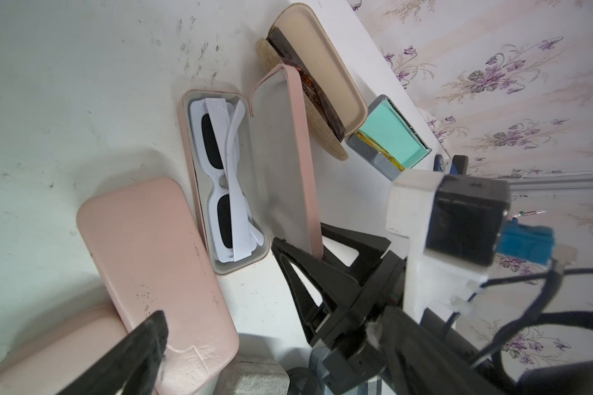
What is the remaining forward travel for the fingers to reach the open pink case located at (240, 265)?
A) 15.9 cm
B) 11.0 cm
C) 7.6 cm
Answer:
B
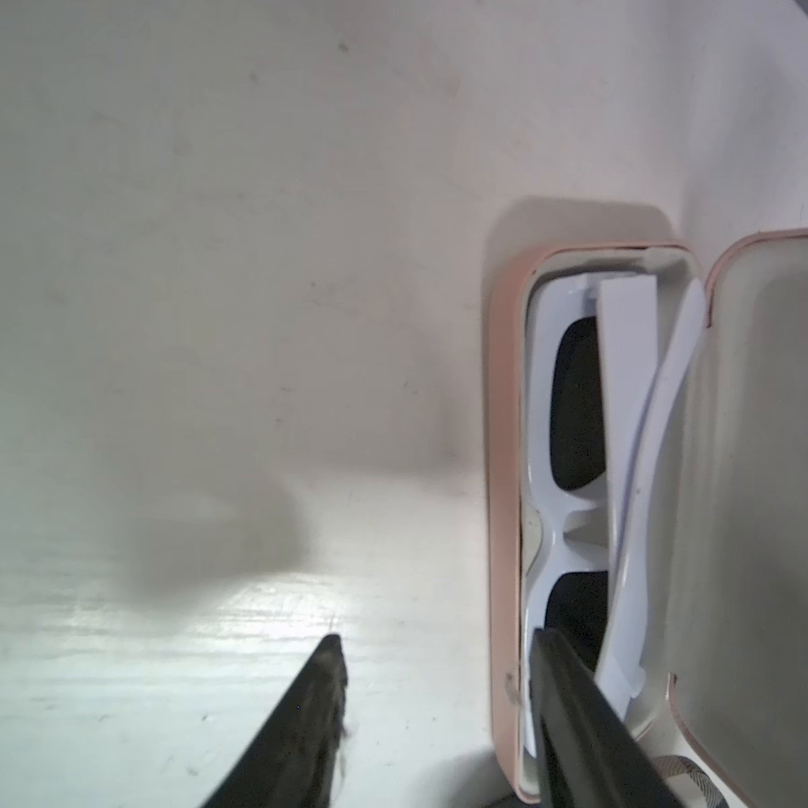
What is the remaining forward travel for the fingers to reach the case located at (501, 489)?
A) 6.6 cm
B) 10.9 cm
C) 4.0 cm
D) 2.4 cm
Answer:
C
